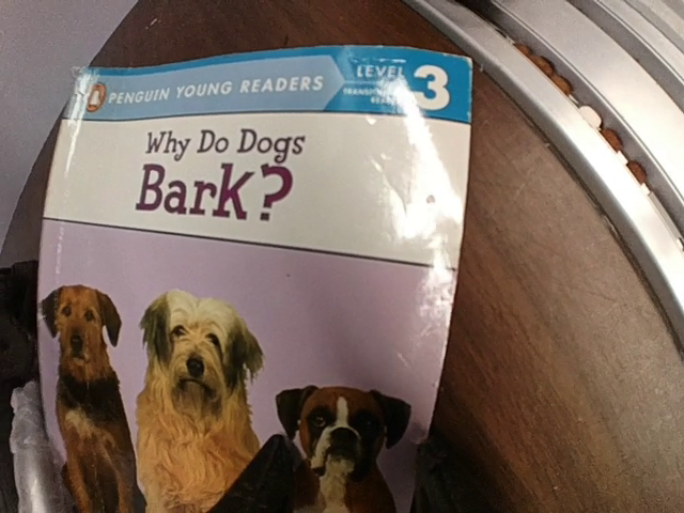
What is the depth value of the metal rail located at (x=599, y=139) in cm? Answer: 7.8
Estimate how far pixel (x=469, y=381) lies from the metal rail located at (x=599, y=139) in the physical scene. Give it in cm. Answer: 7.6
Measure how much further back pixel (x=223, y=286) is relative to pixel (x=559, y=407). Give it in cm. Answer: 2.2
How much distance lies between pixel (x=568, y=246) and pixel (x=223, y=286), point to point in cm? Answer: 9.7
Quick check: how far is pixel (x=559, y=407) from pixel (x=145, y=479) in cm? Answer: 14.3
